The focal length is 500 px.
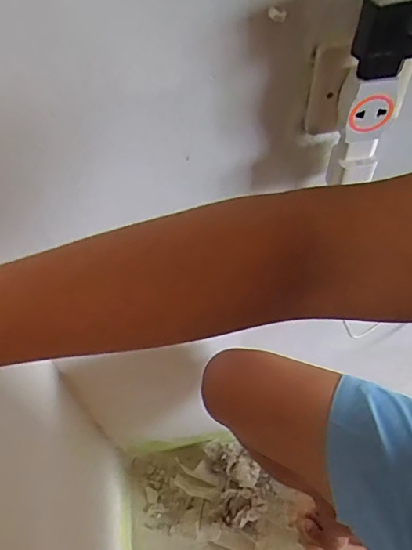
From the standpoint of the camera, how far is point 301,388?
2.069ft

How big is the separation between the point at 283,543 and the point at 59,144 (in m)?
0.891

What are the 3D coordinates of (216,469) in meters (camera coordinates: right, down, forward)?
(0.022, 0.413, 1.041)

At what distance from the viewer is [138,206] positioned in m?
0.487

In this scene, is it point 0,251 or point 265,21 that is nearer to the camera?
point 265,21

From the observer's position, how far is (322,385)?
62.6 cm

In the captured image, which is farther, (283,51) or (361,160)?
(361,160)

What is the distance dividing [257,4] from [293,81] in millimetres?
78

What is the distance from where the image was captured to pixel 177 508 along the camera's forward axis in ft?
3.366

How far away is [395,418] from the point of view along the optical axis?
0.550m

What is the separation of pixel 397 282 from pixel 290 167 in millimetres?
231

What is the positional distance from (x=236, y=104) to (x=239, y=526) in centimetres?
84.0

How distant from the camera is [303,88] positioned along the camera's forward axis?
0.416 meters

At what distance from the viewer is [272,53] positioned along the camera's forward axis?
0.389 m

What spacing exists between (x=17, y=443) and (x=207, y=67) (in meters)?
0.687

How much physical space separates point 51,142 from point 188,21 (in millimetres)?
159

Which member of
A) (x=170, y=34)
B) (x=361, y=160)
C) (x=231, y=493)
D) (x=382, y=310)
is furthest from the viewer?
(x=231, y=493)

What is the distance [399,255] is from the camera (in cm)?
27.4

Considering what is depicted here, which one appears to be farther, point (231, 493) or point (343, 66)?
point (231, 493)

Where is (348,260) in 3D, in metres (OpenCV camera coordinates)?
(0.080, -0.008, 0.280)

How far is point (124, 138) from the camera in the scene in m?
0.428

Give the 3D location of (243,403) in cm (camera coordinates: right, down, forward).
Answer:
(4.8, 16.7, 63.8)

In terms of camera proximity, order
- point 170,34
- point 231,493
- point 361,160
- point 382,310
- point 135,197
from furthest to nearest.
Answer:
1. point 231,493
2. point 135,197
3. point 361,160
4. point 170,34
5. point 382,310
